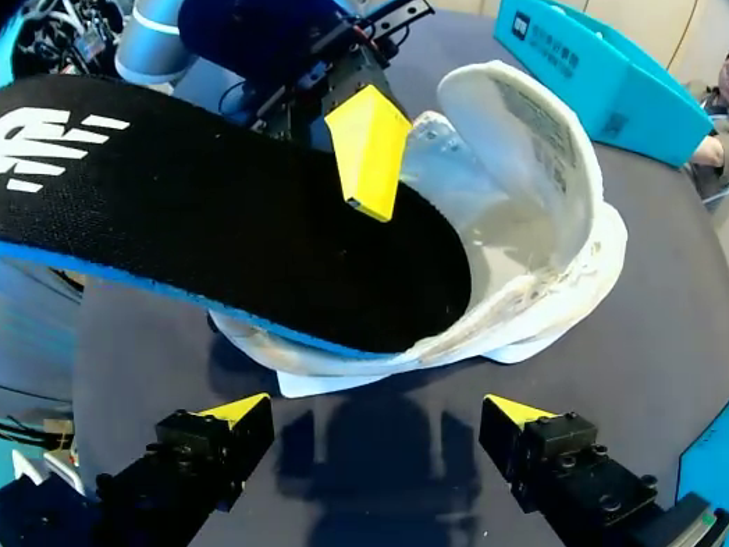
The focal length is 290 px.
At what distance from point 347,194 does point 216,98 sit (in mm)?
430

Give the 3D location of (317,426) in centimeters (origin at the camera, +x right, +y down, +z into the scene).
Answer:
(-3.2, 9.9, 17.1)

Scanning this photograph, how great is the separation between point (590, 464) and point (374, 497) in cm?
15.2

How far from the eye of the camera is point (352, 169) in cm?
7.9

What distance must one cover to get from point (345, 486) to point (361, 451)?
2.8cm

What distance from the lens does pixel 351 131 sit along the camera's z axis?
8.2 cm

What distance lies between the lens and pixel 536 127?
80mm

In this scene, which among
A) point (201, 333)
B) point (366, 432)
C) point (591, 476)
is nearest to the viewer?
point (591, 476)

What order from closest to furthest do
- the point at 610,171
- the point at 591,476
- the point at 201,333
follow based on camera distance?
the point at 591,476 → the point at 201,333 → the point at 610,171

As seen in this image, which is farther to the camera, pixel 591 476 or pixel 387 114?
pixel 387 114

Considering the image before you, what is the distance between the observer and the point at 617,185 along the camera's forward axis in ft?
0.813

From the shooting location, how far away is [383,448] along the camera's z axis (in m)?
0.163

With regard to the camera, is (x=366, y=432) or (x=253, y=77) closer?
(x=253, y=77)

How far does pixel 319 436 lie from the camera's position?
0.554 feet

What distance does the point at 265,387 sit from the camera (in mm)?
183

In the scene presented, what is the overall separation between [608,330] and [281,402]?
268 mm

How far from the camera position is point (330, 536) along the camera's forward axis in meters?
0.137

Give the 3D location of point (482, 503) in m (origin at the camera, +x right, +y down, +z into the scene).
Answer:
(0.078, 0.154, 0.141)

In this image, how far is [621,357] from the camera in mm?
171

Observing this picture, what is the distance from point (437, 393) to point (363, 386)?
4.9 cm

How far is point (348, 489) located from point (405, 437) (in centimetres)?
5.3

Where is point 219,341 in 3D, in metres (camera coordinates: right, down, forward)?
(-0.111, 0.050, 0.198)

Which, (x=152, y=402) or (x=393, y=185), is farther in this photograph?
(x=152, y=402)
